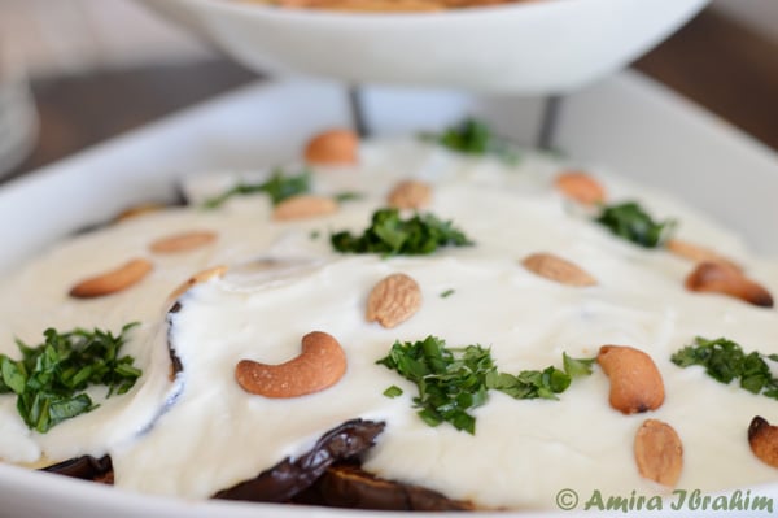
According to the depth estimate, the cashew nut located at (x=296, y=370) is 0.33 metres from the camera.
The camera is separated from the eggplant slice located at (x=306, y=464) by 0.32 metres.
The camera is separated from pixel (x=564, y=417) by 0.33 metres.
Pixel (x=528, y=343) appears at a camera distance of 0.35 metres.
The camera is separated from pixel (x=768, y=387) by 0.35 metres.
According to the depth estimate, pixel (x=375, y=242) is 0.39 metres from the camera.
